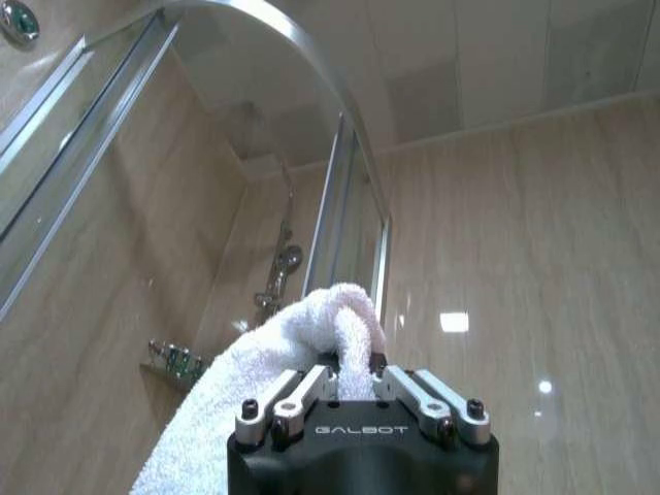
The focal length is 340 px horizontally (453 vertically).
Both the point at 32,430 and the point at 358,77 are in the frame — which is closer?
the point at 32,430

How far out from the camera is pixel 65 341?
1.015 m

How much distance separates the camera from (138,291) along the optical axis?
1238 millimetres

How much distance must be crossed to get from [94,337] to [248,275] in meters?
0.598

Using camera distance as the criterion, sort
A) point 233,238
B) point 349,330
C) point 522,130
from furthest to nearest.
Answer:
point 233,238
point 522,130
point 349,330

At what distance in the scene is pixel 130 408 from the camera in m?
1.192

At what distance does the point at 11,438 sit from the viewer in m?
0.896

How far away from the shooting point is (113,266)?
1160 millimetres

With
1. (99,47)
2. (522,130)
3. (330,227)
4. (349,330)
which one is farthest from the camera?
(522,130)

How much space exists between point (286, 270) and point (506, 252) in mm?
844

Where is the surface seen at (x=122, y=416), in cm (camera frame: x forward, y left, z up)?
(116.1, 74.4, -43.1)

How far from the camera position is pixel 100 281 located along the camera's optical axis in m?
1.116

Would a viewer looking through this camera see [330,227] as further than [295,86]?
No

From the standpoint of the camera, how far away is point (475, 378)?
3.252 feet

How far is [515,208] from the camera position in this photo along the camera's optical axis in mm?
1190

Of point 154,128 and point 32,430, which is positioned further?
point 154,128

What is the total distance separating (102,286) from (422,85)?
128.9 cm

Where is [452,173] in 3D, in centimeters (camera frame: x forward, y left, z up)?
(136.2, -47.9, 23.9)

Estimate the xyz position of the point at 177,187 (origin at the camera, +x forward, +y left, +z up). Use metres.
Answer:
(1.424, 0.668, 0.208)

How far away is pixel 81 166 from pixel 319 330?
2.419ft

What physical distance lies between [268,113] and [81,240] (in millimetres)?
820

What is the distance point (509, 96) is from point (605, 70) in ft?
0.991

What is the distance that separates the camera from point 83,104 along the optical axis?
1.055 meters
